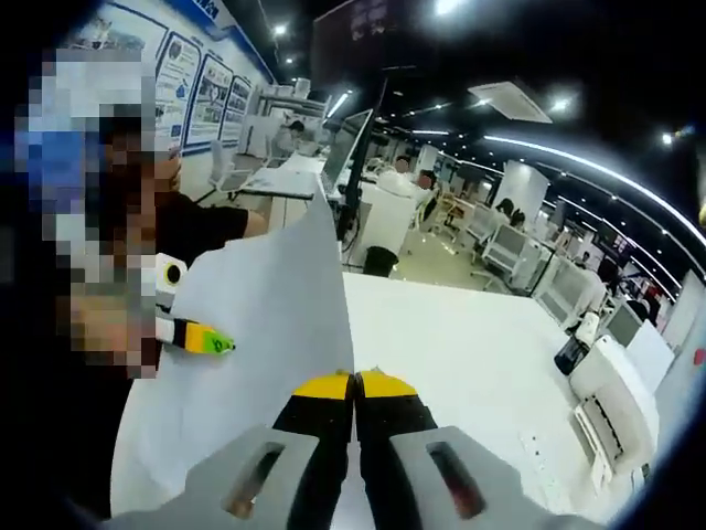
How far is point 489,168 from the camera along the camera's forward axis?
428.0cm

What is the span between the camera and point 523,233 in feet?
6.794

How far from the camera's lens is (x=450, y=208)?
3.809 metres

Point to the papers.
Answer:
[276, 298]

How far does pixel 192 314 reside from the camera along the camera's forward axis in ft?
0.664

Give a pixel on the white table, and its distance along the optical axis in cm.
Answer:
(462, 353), 39.9 cm

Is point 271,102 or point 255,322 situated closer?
point 255,322

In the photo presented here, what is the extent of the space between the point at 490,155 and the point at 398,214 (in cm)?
419.9

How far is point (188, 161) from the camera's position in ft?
6.196

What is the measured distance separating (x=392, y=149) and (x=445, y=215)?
6.376ft

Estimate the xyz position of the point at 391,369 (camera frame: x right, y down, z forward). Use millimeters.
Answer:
(57, 157, 334)

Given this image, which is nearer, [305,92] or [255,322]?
[255,322]

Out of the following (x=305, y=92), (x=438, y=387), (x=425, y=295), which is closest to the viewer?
(x=438, y=387)

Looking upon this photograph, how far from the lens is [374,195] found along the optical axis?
1.790 m

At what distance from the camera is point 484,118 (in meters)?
2.960

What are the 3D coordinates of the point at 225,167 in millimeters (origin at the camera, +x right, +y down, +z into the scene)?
(-1412, -1108, 2102)

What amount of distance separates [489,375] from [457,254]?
3.302 m

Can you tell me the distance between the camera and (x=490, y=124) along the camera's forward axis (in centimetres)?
306.2

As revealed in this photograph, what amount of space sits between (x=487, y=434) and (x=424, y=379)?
5.80 inches
